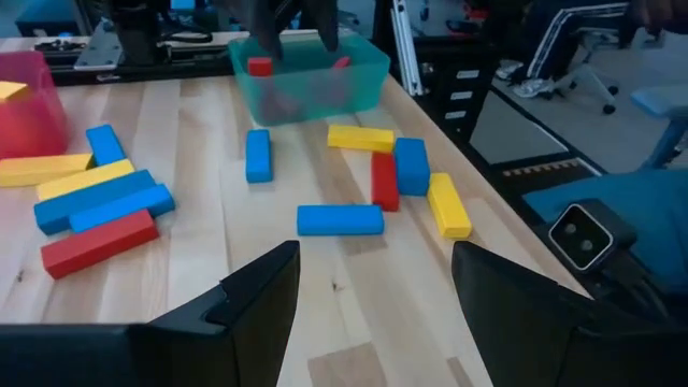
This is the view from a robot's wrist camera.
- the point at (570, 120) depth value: 7.0 ft
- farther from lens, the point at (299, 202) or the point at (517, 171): the point at (517, 171)
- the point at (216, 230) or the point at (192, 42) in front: the point at (216, 230)
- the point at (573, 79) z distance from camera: 7.9 ft
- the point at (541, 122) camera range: 6.9 ft
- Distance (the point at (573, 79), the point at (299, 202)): 9.1 ft
